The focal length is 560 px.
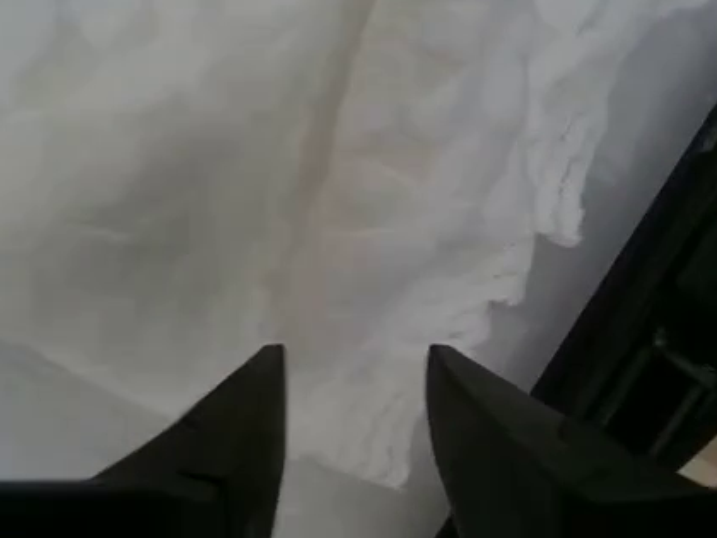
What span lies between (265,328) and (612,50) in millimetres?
136

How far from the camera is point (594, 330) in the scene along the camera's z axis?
0.202m

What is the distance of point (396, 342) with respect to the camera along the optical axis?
0.171m

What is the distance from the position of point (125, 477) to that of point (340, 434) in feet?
0.408

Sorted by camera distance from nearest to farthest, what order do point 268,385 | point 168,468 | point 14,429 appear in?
point 168,468 → point 268,385 → point 14,429

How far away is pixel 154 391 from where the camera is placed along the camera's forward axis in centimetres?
14.1

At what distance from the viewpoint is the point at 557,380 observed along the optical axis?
7.99 inches

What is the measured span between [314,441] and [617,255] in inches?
4.93

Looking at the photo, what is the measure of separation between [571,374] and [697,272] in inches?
2.02

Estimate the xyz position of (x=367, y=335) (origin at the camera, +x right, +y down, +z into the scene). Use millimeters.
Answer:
(2, 20, 165)

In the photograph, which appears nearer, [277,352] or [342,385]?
[277,352]

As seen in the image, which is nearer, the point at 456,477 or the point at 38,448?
the point at 456,477

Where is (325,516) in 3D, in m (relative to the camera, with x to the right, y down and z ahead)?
(-0.012, 0.083, 0.183)

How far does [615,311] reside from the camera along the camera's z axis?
20.0cm

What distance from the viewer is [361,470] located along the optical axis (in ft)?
0.603

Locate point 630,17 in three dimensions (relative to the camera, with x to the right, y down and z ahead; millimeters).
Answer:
(82, -77, 178)

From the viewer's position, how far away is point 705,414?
0.207 meters

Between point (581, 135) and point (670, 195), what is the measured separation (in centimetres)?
4.4

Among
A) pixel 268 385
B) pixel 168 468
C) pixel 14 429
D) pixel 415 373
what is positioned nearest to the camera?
pixel 168 468

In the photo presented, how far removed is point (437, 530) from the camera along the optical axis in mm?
208

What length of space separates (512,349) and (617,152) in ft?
0.242

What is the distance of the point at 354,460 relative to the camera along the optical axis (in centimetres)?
18.1
